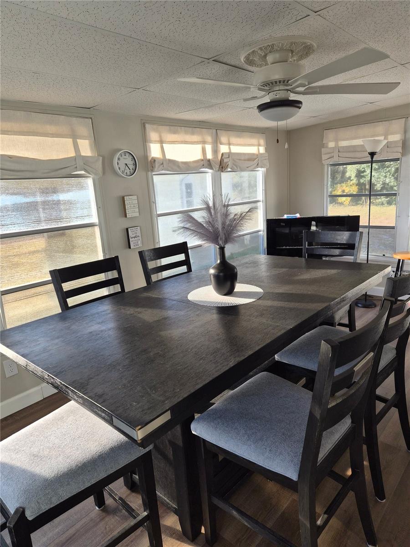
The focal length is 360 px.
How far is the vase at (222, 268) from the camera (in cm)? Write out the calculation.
Edge pixels: (218, 246), (228, 295)
Physical size ≈ 26.4 cm
Size in pixels = √((228 - 218)² + (295 - 246)²) = 50 px
Depth = focal length · physical size / size in pixels = 360 · 26.4 / 50 = 190.1 cm
